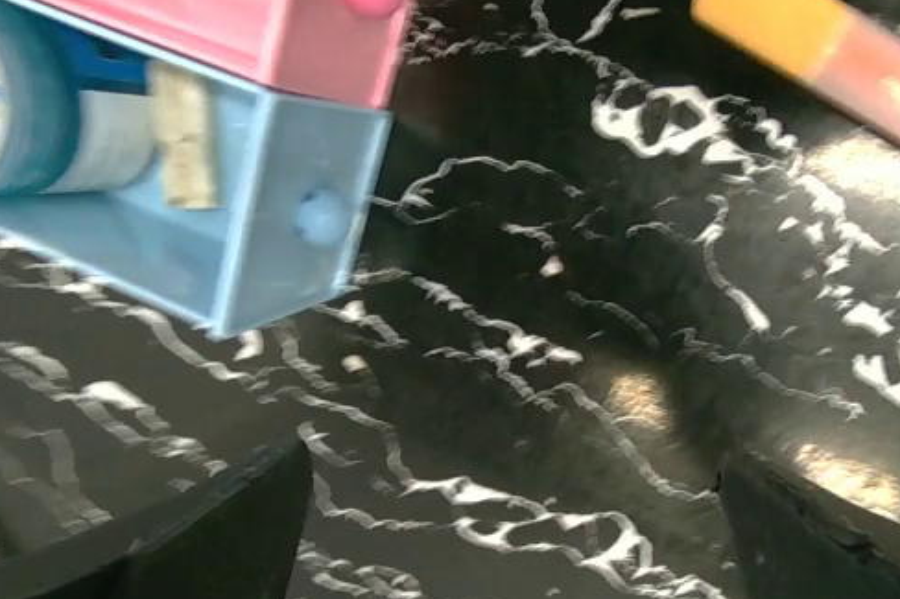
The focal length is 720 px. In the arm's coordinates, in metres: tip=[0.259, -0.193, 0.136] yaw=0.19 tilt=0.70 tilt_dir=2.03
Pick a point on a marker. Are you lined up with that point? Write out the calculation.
Marker: pixel (757, 4)
Spot straight below the gripper: (593, 356)
Gap right in the picture: about 0.050 m
Gap up in the picture: about 0.115 m
Picture right, in the arm's axes = (cos(yaw), sin(yaw)) = (cos(0.19), sin(0.19)) = (0.982, 0.189)
Picture up, in the arm's axes = (-sin(yaw), cos(yaw)) = (-0.189, 0.982)
Move = gap right * picture right + gap up * picture up = 0.050 * (0.982, 0.189) + 0.115 * (-0.189, 0.982) = (0.027, 0.122) m
Goal = tip + move = (0.259, -0.193) + (0.027, 0.122) = (0.286, -0.071) m
Distance to move = sqrt(0.027^2 + 0.122^2) = 0.125 m
Lined up (within 0.02 m)? 0.125 >= 0.02, so no
